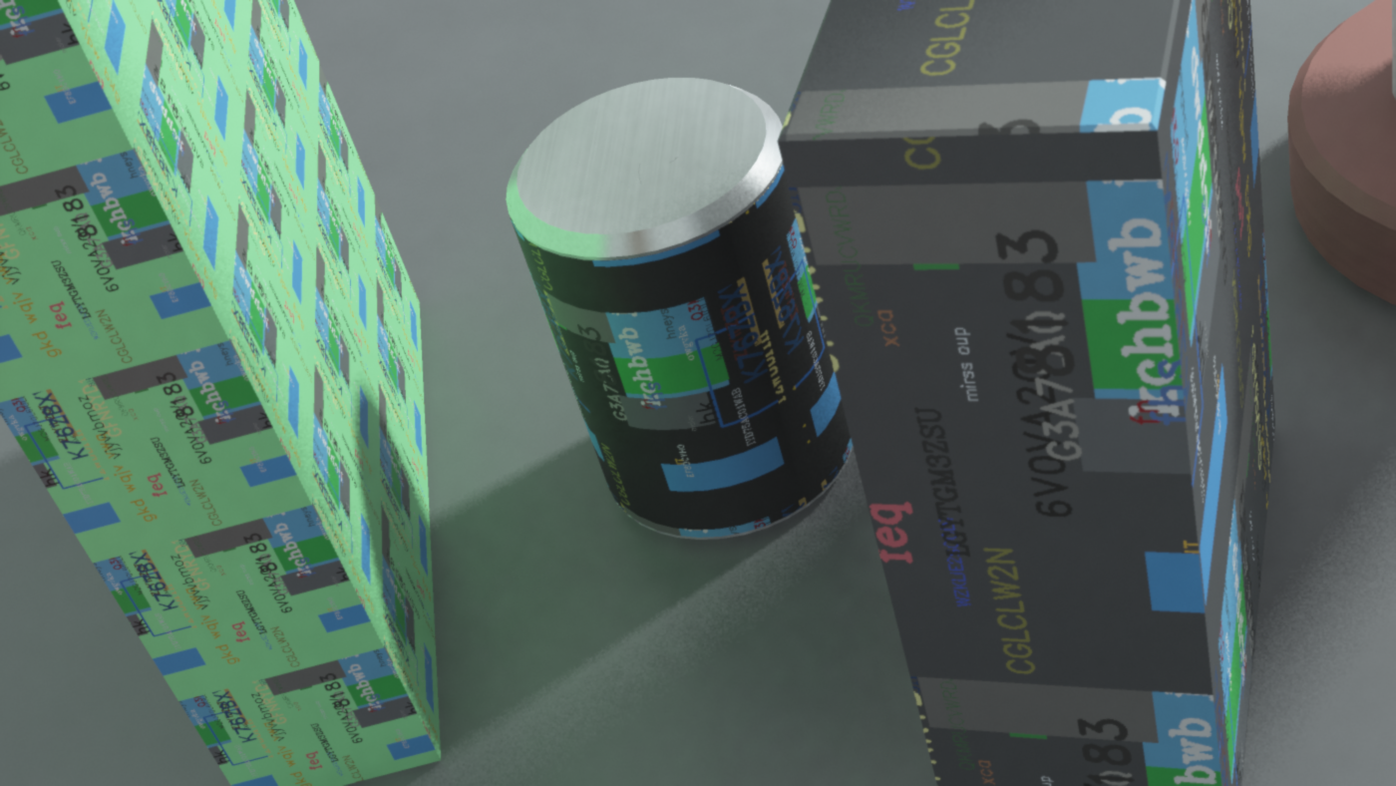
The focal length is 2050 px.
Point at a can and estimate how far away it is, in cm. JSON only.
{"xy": [683, 305], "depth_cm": 51.3}
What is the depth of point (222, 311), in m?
0.441
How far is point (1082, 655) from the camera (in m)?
0.414
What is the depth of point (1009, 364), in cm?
36.3
